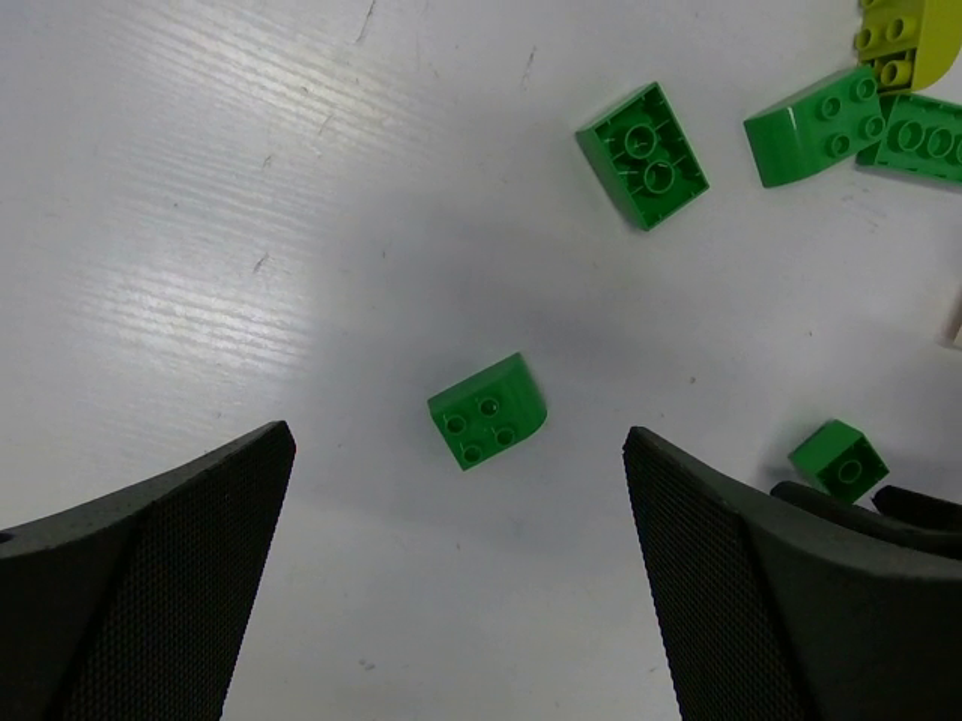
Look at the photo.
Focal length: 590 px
Wedging a spacer between the yellow-green brick near (899, 38) and the bright green lego near (487, 410), should it be placed just right or left of the yellow-green brick near (899, 38) in the image?
left

If I put my fingers on the right side of the yellow-green brick near (899, 38), from the camera's view, are they between the yellow-green brick near (899, 38) and the bright green lego near (487, 410)?
no

